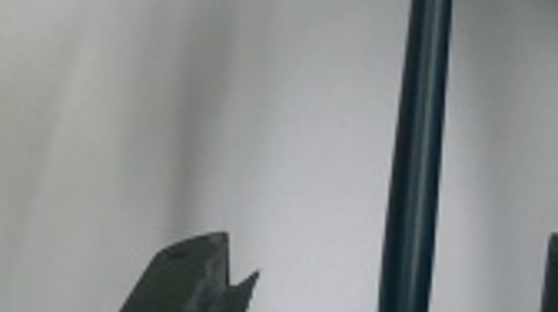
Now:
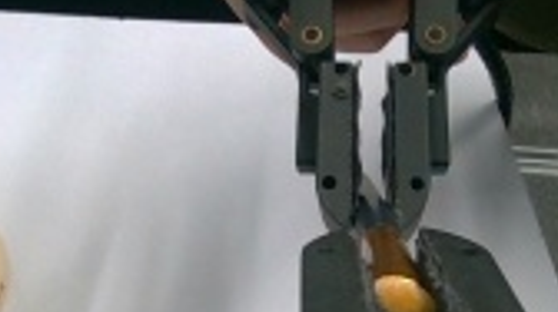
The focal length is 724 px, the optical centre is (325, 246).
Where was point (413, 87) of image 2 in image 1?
moved
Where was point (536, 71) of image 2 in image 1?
out of view
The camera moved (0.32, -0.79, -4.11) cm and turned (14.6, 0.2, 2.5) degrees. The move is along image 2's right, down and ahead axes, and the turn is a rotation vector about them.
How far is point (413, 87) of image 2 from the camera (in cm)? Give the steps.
In image 1: it moved, so can't triangulate
Estimated depth ≈ 17.1 cm
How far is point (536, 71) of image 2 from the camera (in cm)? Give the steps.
In image 1: out of view, so can't triangulate
Estimated depth ≈ 170.8 cm
